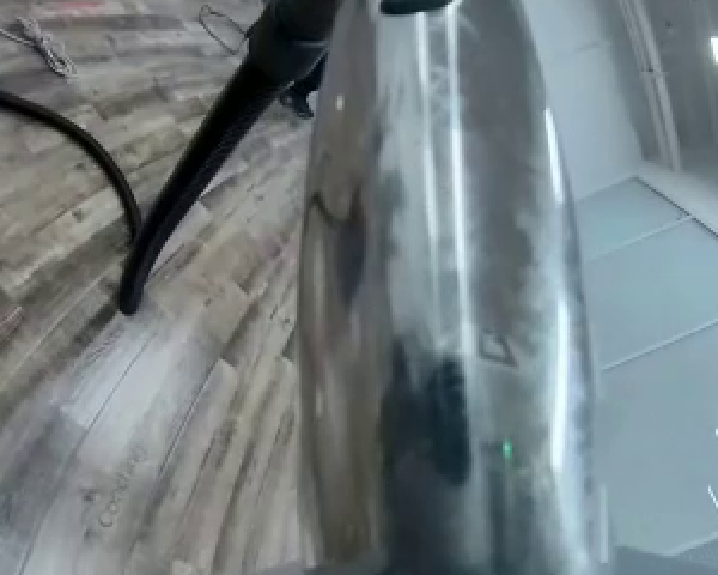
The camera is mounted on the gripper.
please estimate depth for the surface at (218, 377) ~1.10 m
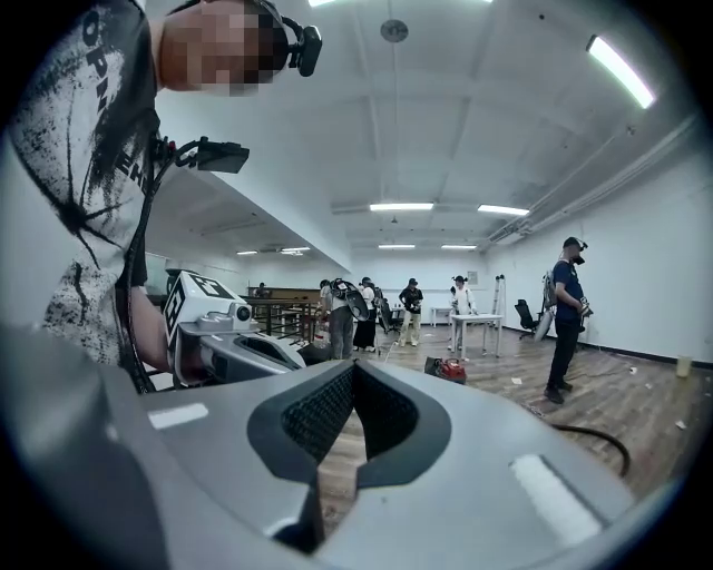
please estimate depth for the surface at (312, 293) ~5.55 m
